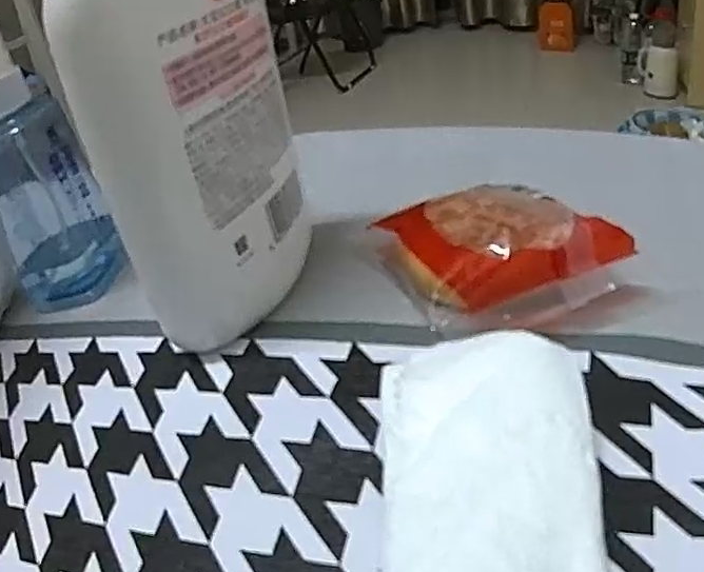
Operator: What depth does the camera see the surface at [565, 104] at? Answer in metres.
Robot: Roughly 2.296 metres from the viewpoint.
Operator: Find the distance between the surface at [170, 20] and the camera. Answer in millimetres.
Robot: I'd say 156 millimetres.
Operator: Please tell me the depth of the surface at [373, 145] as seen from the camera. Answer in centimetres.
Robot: I'd say 32.1 centimetres.
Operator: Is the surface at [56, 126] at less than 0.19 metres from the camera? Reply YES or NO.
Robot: NO
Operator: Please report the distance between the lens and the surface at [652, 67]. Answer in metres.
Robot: Looks like 2.268 metres.
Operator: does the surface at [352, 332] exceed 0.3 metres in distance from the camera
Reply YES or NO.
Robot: NO
